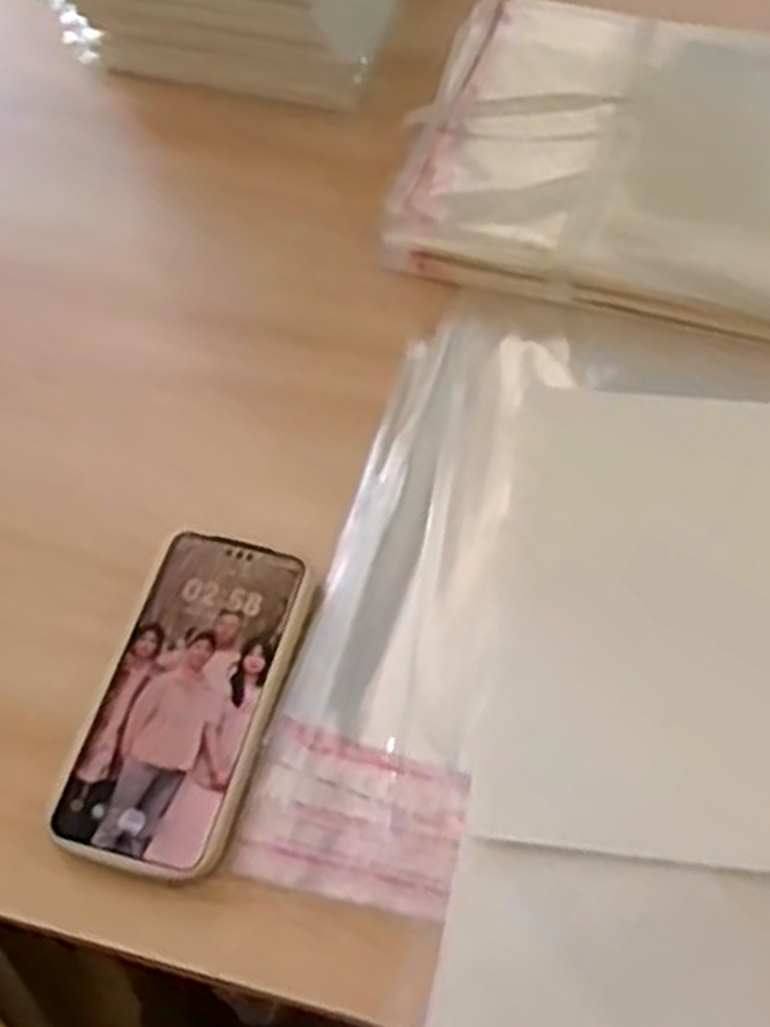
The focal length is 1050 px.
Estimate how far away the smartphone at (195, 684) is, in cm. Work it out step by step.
Edge pixels: (238, 540), (120, 869)
True size across the line of sight: about 17.3 cm
Size in pixels = sqrt((238 - 120)^2 + (869 - 540)^2) = 350 px
Distance = focal length * true size / size in pixels = 1050 * 17.3 / 350 = 51.9 cm
